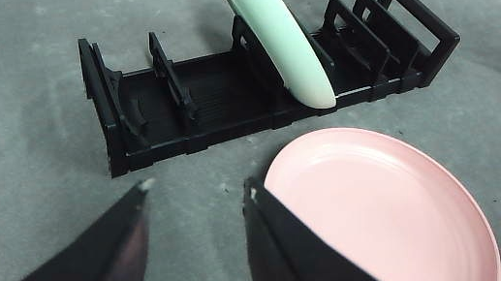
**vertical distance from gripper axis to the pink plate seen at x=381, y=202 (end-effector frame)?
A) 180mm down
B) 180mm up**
A

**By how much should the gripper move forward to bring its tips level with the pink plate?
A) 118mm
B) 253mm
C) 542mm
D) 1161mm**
B

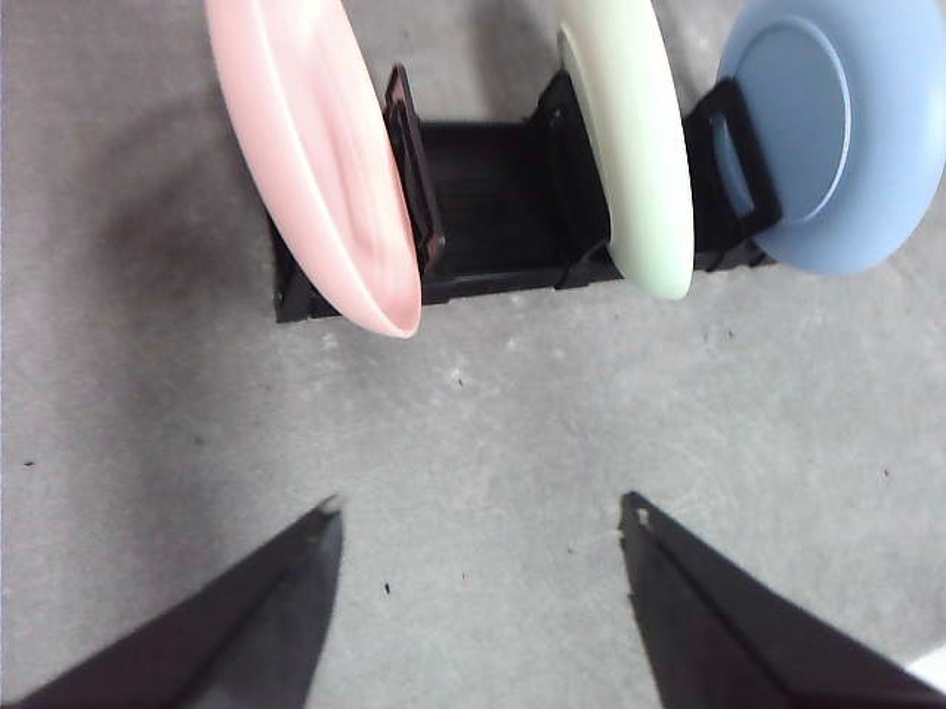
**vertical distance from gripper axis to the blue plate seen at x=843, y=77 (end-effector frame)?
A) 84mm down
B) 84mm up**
B

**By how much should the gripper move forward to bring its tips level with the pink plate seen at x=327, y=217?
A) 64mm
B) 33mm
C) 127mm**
C

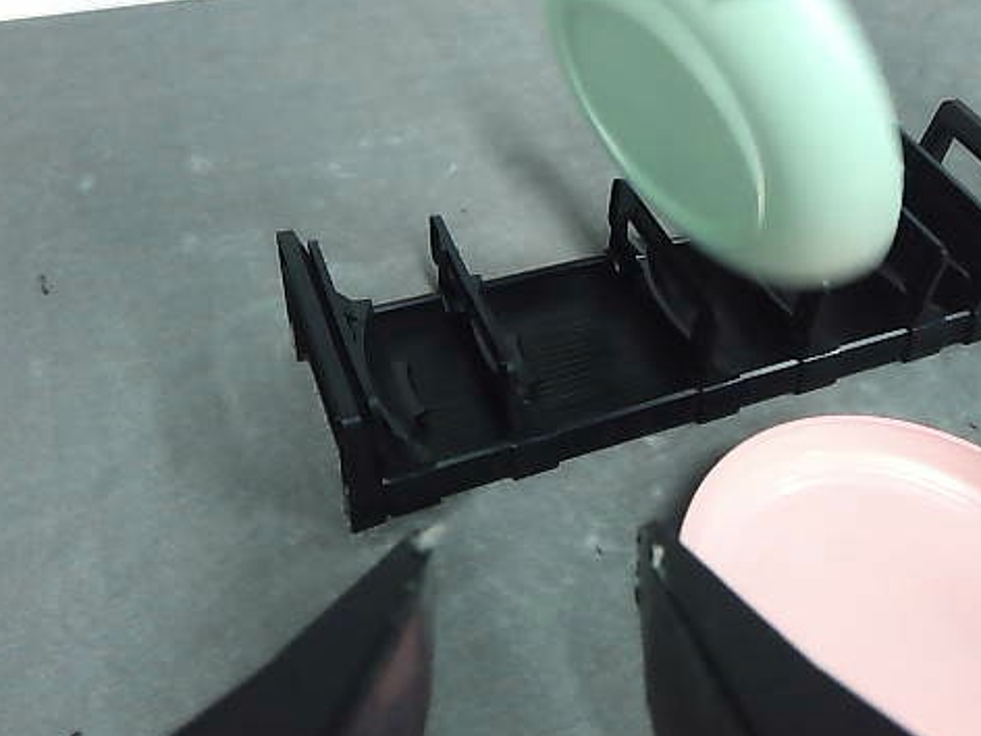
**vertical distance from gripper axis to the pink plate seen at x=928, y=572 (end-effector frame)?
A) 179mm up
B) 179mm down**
B

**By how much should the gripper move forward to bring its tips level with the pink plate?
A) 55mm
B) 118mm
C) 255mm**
C

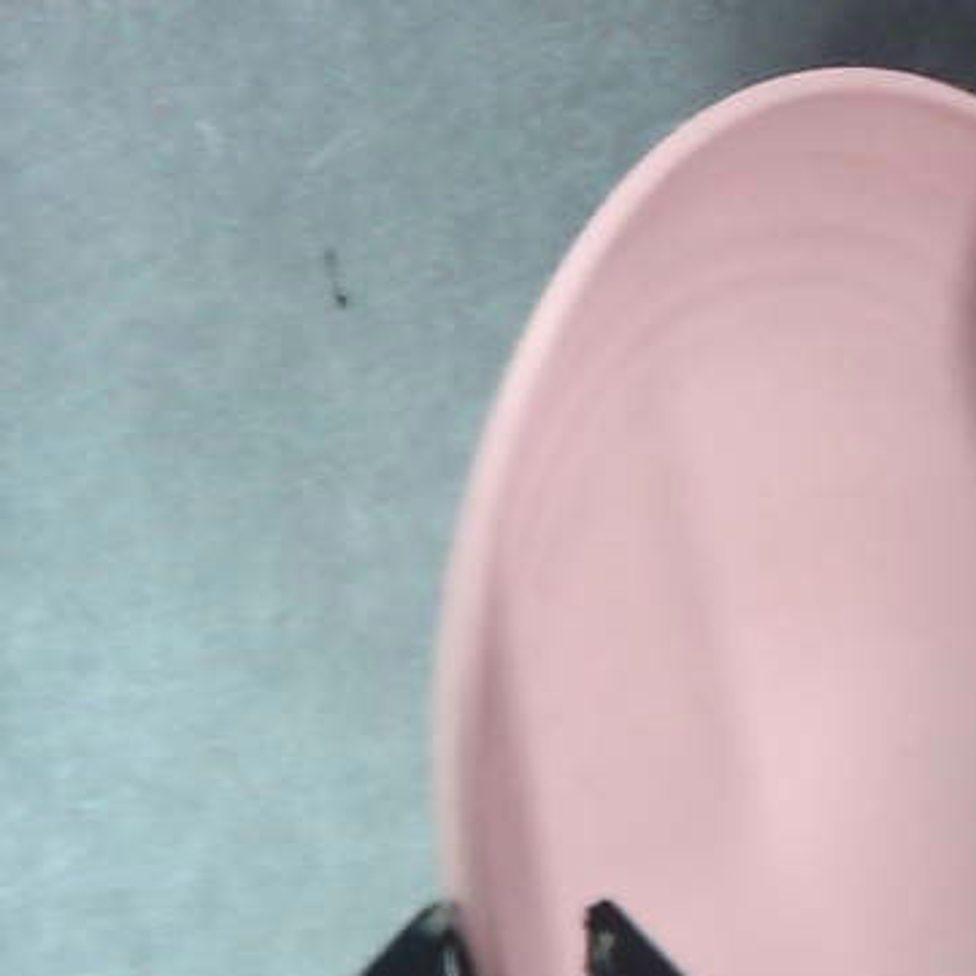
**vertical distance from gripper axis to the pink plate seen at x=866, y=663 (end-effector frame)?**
4mm up

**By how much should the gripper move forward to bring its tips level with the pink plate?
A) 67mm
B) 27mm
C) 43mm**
A

